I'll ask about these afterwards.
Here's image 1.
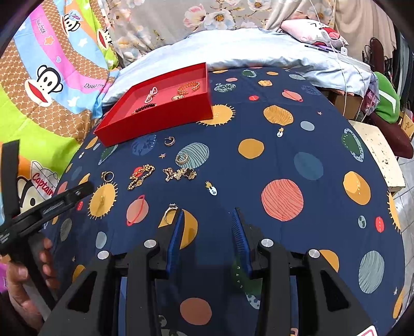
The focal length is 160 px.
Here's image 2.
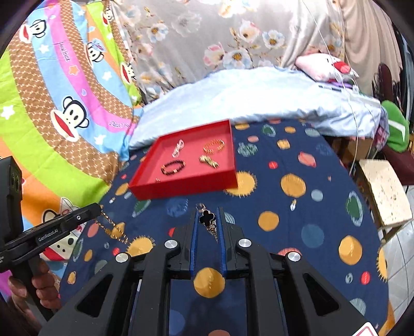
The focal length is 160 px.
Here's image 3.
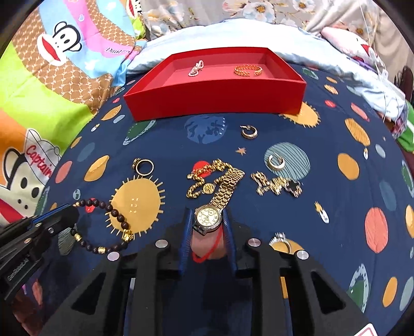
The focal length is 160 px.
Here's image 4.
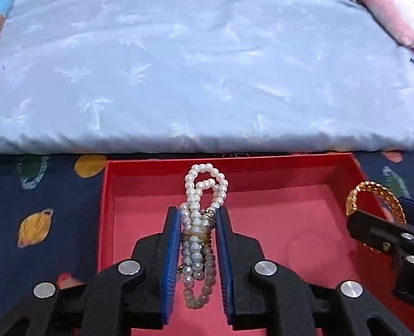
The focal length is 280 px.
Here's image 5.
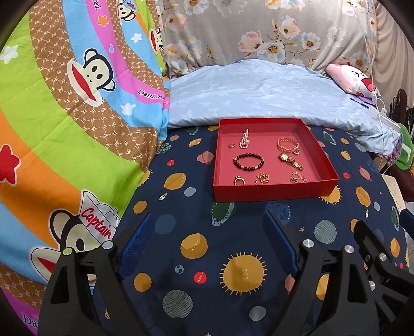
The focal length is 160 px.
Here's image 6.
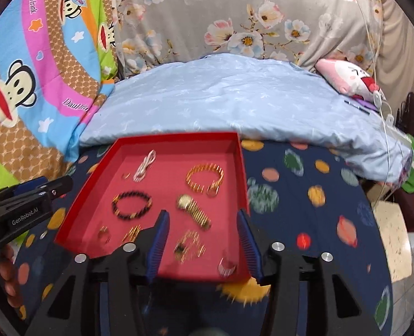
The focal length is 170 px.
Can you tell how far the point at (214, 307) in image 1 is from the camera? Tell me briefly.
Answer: I'd say 10.5 cm.
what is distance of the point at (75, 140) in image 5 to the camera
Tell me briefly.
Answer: Its depth is about 25.5 cm.
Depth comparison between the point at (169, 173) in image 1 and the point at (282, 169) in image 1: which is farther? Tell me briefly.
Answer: That's the point at (169, 173) in image 1.
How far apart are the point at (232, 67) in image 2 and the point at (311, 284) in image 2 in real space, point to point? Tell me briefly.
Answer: Around 131.2 cm, point to point.
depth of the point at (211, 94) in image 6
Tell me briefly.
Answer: About 49.2 cm from the camera.
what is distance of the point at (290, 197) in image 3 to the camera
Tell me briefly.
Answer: The point at (290, 197) in image 3 sits about 12.5 cm away.
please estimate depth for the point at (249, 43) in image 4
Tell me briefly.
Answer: Its depth is about 42.5 cm.
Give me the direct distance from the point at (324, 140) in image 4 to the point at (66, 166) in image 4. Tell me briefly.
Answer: Best guess: 28.7 cm.
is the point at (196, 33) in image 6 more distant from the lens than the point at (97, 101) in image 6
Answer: Yep
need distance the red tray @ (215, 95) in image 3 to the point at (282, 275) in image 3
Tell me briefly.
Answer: Around 18.6 cm, point to point.
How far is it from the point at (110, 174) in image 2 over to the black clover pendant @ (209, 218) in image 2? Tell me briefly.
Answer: It comes to 52.0 cm.
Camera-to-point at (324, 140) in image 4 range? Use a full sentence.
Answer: The camera is 30.8 cm from the point at (324, 140) in image 4.
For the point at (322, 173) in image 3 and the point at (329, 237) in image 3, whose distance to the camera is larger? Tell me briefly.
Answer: The more distant is the point at (322, 173) in image 3.
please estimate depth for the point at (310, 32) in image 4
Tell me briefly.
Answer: About 54.0 cm.
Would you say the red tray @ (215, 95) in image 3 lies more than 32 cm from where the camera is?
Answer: Nope
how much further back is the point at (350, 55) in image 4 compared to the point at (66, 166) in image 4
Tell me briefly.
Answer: By about 23.6 cm.
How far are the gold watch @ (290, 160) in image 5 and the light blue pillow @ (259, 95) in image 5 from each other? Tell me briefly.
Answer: It comes to 35.6 cm.
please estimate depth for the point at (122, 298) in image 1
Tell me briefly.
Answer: Estimated at 11.8 cm.
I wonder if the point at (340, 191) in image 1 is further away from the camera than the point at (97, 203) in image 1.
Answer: Nope
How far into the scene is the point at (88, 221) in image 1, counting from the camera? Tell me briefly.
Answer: It's 19.2 cm away.
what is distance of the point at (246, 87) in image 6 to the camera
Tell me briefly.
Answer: 55.4 cm.
